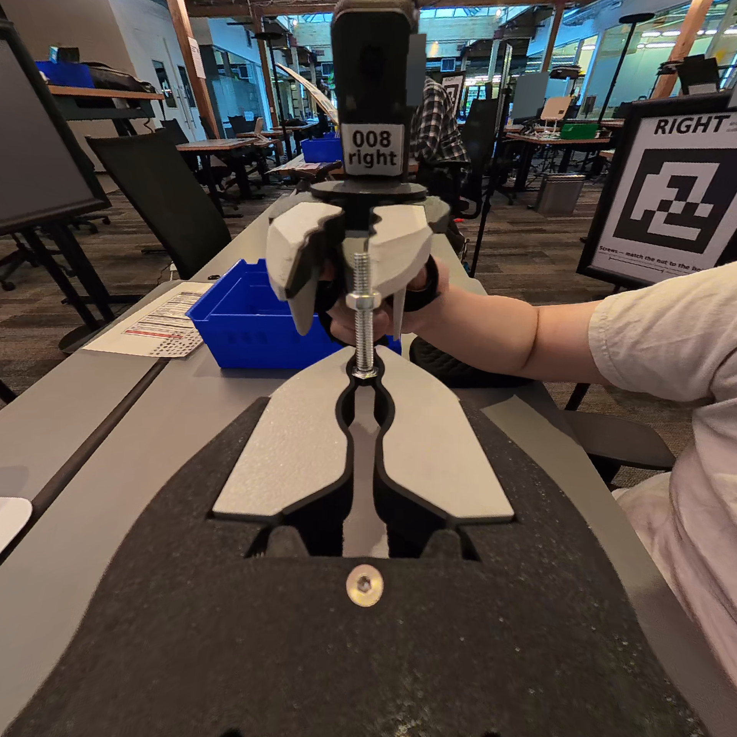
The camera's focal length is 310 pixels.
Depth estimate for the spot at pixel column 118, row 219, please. Roughly 4115 millimeters.
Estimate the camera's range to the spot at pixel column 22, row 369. Depth: 1648 millimeters.
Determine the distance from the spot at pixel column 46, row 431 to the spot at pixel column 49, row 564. My estimate is 197 millimeters.
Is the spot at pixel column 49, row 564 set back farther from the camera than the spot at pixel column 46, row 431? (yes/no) no
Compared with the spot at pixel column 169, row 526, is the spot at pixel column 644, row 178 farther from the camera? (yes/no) yes
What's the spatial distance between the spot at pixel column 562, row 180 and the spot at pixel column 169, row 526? That's roughly 4655 millimeters.
